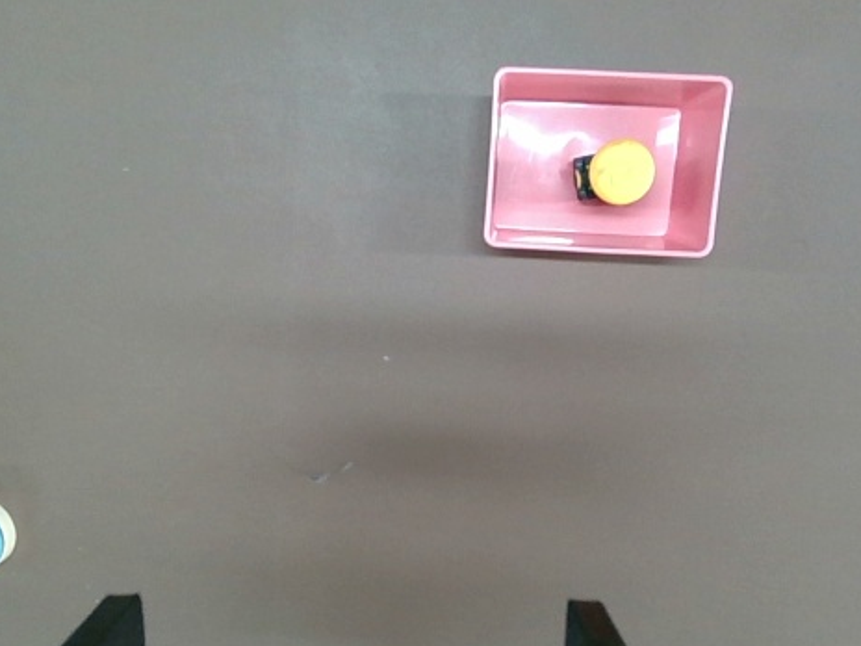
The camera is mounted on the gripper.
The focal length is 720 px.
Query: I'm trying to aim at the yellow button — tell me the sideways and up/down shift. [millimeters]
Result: right: 142 mm / up: 142 mm
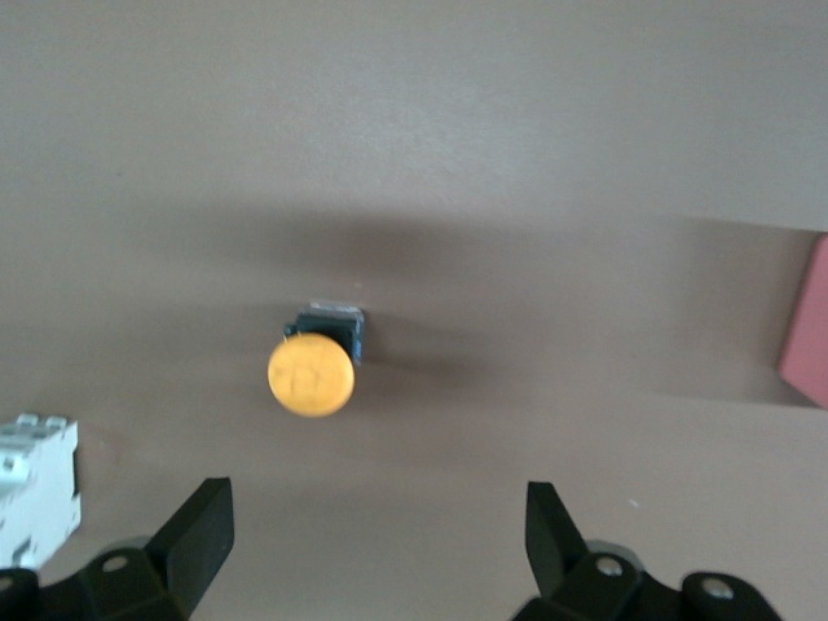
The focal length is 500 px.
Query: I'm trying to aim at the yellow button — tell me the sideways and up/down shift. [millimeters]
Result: left: 38 mm / up: 27 mm
